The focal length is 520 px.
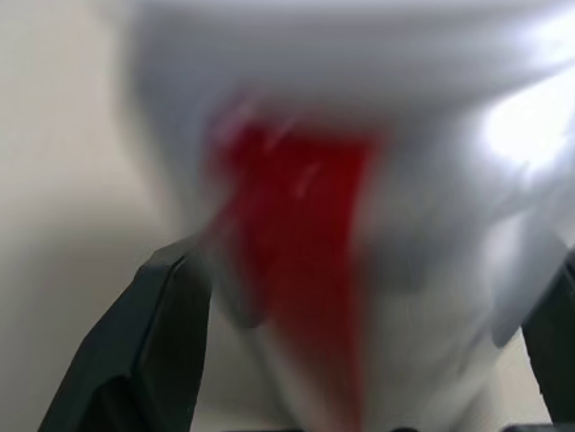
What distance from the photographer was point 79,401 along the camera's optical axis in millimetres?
76

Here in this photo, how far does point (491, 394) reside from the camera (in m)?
0.137

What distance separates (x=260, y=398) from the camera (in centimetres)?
14.3

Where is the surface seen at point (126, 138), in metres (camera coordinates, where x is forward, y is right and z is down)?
(0.199, -0.060, -0.029)

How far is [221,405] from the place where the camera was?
5.73 inches

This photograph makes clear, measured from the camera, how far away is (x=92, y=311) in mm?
163

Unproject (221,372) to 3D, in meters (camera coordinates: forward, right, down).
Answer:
(0.150, -0.019, 0.045)

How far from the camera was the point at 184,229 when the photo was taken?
171 mm

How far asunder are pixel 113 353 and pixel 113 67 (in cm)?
16.8

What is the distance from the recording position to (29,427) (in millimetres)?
145

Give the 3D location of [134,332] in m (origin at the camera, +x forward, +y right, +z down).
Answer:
(0.088, -0.025, 0.020)

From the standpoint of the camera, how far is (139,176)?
0.619 feet

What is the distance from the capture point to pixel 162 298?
9.5cm

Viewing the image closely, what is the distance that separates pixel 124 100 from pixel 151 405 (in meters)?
0.153
